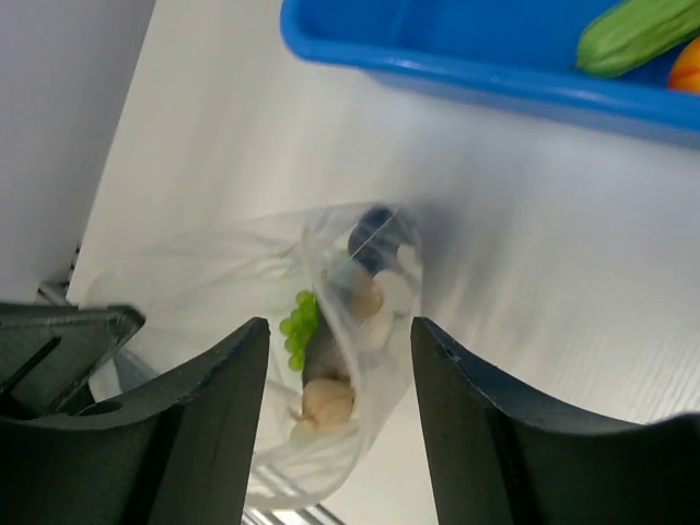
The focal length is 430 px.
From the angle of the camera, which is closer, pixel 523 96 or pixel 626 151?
pixel 523 96

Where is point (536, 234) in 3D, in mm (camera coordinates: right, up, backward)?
(158, 27, -361)

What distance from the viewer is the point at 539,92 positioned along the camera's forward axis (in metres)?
0.253

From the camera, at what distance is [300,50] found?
340mm

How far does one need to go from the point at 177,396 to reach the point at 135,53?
2.473 feet

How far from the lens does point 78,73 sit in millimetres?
649

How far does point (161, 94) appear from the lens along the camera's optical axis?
2.006 ft

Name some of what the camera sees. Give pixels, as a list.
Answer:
- grapes (296, 329)

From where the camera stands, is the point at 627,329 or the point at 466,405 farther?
the point at 627,329

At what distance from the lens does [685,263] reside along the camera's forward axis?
0.311 m

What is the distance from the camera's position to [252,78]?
52.9 centimetres

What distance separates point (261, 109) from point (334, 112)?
104mm

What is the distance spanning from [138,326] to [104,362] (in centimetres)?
2.3

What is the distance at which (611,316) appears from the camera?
0.330 metres

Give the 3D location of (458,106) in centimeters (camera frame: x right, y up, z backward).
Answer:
(10.2, 15.0, -40.1)

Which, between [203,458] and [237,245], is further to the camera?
[237,245]

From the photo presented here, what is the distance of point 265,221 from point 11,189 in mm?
436

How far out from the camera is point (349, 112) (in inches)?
18.05
